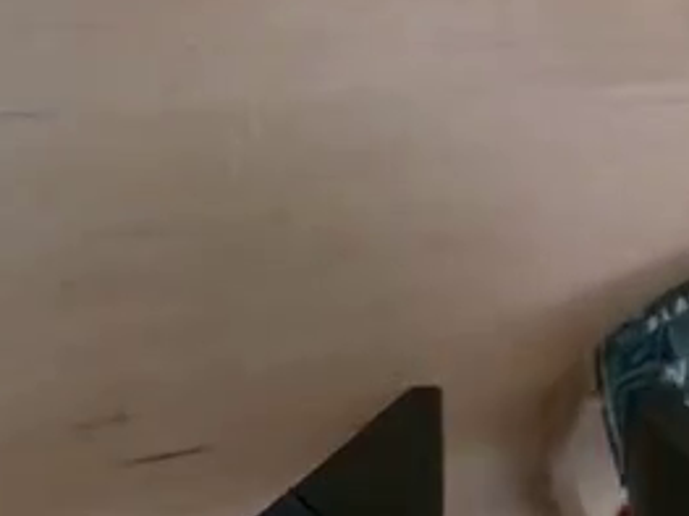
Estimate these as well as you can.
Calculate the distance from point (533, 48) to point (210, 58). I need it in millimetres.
roughly 37 millimetres

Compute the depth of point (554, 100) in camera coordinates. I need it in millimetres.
roughly 101 millimetres

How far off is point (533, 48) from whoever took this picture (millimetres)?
roughly 99 millimetres

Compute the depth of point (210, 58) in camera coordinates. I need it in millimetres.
roughly 90 millimetres

